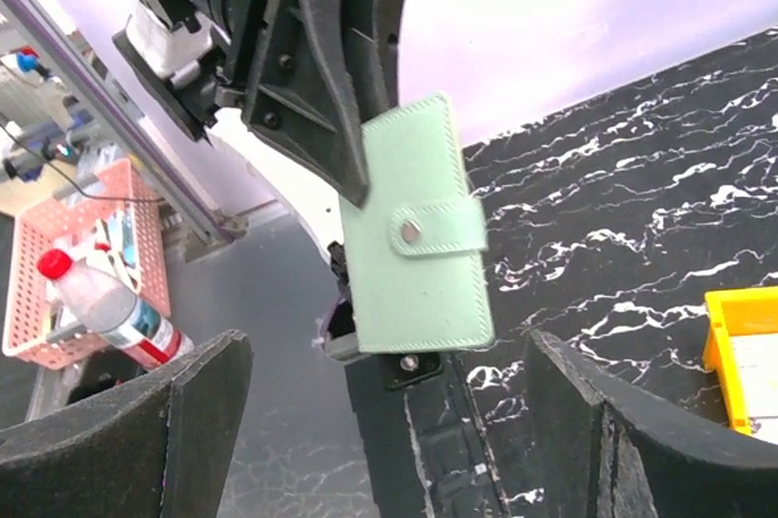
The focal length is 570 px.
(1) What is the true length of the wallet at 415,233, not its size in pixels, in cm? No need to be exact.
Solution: 11 cm end to end.
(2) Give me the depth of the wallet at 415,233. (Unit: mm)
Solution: Close to 241 mm.
